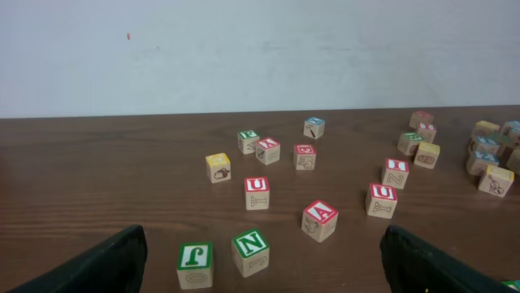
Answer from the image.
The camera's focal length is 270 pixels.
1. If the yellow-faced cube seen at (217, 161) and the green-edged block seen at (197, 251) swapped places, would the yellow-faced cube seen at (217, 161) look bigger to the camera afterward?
yes
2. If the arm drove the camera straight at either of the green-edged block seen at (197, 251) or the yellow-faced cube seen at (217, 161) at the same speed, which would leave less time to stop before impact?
the green-edged block
